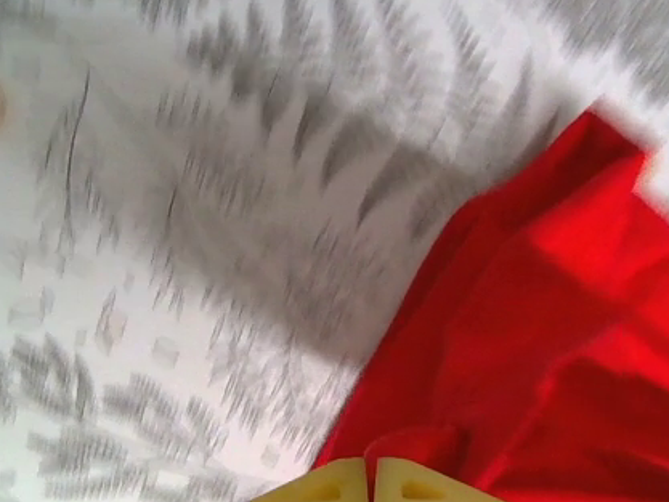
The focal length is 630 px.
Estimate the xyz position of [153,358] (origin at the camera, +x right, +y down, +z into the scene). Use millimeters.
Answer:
(-54, 32, 189)

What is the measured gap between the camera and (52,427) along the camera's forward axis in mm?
176

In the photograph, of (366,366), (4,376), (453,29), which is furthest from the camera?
(453,29)

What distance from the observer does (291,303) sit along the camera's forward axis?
8.21 inches

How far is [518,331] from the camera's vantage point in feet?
0.753

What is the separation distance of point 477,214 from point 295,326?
84 mm

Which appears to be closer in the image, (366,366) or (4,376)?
(4,376)

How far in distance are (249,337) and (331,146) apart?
0.237 ft

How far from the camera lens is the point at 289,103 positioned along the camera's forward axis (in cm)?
21.7

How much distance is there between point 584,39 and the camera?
0.279 metres

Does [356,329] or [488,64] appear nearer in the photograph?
[356,329]

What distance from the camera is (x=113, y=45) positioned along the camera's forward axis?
0.195 meters

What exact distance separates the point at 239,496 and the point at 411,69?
16.3 centimetres

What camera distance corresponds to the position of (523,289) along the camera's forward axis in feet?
0.762

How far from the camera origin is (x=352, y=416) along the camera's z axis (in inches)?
8.30

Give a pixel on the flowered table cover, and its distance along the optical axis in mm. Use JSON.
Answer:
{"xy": [82, 196], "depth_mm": 186}

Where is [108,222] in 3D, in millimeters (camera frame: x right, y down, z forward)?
(-67, -9, 188)

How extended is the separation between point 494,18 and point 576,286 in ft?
0.379
